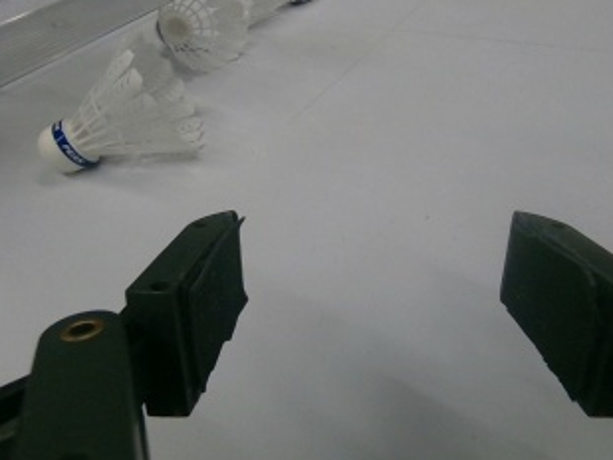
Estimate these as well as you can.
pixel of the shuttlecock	(116, 127)
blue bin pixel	Not found.
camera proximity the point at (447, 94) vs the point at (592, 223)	The point at (592, 223).
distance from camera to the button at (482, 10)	No button in this image.
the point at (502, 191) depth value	18 cm.
